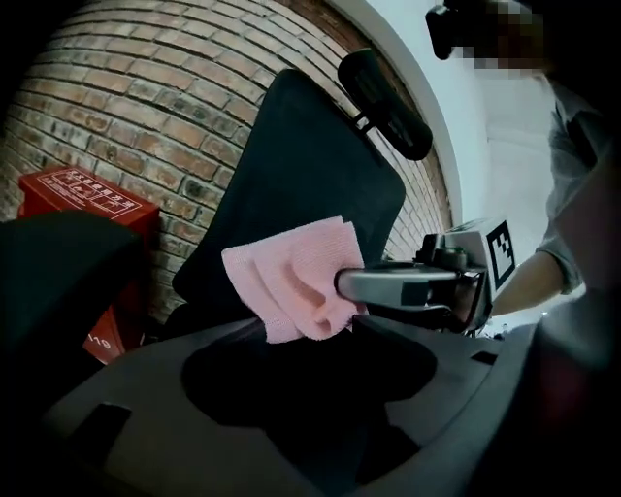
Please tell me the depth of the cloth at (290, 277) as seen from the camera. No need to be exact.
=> ~11cm.
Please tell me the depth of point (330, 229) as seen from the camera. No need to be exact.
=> ~12cm.
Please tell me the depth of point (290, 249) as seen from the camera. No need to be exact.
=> ~11cm.
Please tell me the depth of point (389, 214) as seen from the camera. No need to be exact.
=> ~44cm.
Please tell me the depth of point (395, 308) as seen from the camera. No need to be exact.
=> ~10cm.
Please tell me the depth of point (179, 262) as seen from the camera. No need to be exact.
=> ~35cm.
